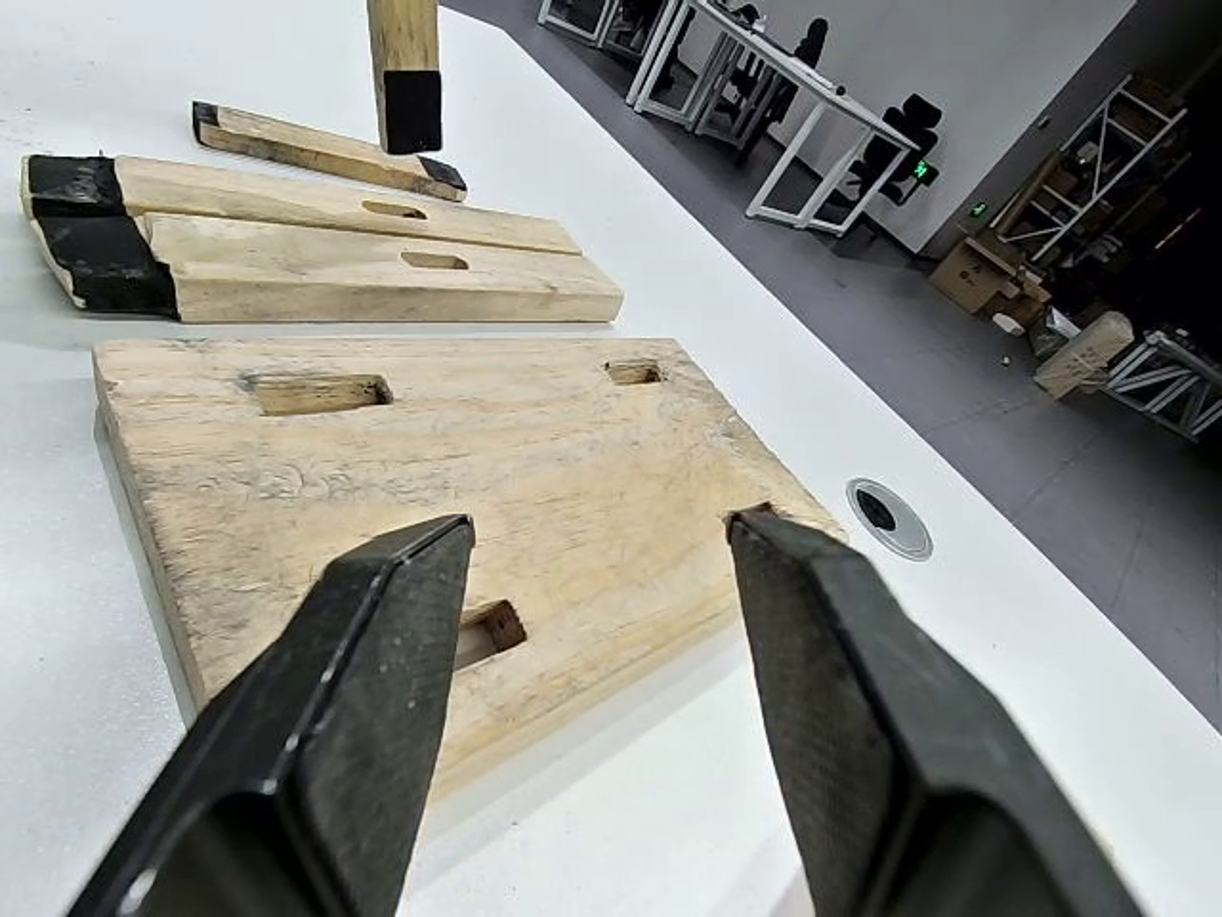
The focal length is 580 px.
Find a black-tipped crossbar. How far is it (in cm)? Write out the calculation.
Location: (401, 41)
Edges: (374, 78), (439, 75)
Span in pixels = √((439 - 374)² + (78 - 75)²) = 65 px
Actual span ≈ 2.5 cm
Distance = focal length · actual span / span in pixels = 580 · 2.5 / 65 = 22.3 cm
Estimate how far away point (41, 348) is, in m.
0.181
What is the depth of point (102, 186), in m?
0.199
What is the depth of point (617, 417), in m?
0.241
